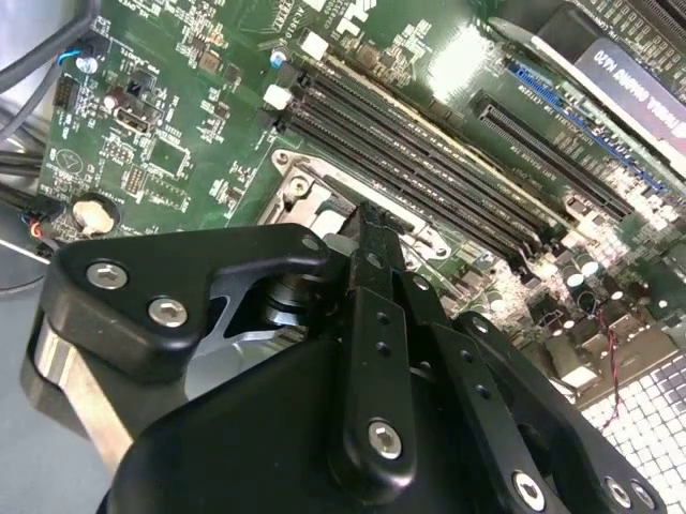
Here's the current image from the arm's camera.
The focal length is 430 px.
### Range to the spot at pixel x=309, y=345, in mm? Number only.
84

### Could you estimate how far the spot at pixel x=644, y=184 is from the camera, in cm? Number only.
19.4

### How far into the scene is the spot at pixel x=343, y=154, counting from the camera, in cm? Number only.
18.9

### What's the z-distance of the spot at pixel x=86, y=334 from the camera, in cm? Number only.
6.7

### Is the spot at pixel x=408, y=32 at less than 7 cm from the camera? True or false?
false

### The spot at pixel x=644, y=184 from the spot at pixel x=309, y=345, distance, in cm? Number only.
19.0

